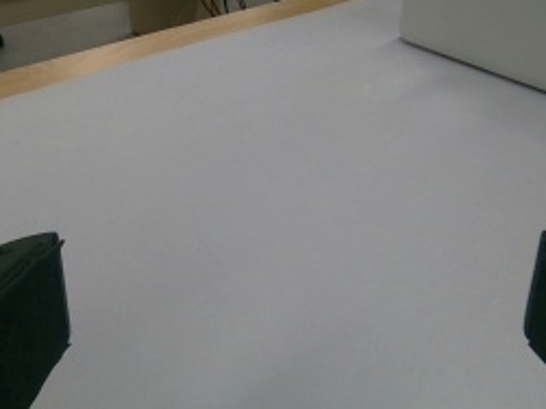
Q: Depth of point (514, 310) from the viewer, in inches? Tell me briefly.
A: From the lens, point (514, 310) is about 8.6 in away.
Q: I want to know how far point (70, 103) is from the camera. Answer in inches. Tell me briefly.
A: Point (70, 103) sits 13.5 in from the camera.
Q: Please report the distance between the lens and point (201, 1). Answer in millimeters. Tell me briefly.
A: The z-distance from the camera to point (201, 1) is 1621 mm.
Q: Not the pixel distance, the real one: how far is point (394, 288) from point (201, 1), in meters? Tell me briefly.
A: The straight-line distance between point (394, 288) and point (201, 1) is 1.607 m.
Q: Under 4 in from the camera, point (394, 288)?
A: no
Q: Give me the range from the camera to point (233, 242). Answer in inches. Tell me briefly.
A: The distance between the lens and point (233, 242) is 9.5 in.
